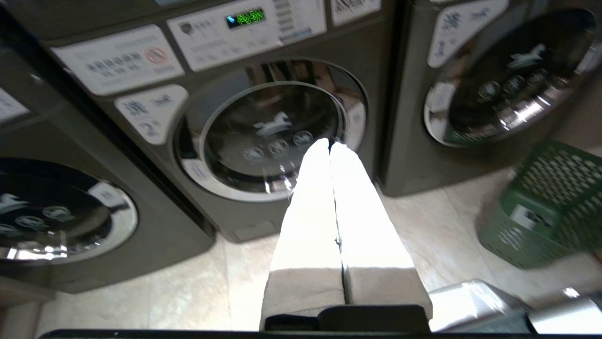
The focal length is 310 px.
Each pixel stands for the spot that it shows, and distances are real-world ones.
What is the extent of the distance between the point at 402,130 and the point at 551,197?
63.6 cm

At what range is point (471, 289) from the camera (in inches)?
43.63

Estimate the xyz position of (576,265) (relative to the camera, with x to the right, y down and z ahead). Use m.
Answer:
(1.017, 0.347, 1.141)

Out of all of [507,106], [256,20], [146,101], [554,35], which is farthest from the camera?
[507,106]

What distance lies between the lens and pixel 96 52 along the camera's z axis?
538mm

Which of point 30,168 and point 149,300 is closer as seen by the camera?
point 30,168

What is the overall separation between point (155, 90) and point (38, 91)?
21.2 centimetres

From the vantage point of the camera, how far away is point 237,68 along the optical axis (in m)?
0.64

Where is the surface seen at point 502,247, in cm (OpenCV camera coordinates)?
(73.4, 27.8, 112.5)

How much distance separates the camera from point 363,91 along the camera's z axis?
2.640 feet

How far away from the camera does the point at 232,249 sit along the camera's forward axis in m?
1.31

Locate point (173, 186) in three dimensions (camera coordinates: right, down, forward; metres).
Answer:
(-0.428, 0.048, 1.019)

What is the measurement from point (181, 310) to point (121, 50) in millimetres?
1029

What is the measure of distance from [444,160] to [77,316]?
1.58 metres

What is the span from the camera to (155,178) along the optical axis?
0.92 metres

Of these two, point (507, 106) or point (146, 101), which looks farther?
point (507, 106)

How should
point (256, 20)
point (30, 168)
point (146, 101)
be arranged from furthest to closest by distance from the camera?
point (30, 168), point (146, 101), point (256, 20)

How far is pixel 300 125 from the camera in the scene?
2.777 feet

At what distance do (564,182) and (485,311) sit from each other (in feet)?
1.71

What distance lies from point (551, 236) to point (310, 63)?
1.04 m

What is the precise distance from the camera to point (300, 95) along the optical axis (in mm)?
761

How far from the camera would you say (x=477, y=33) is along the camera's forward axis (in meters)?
0.71

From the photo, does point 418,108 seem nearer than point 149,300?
Yes
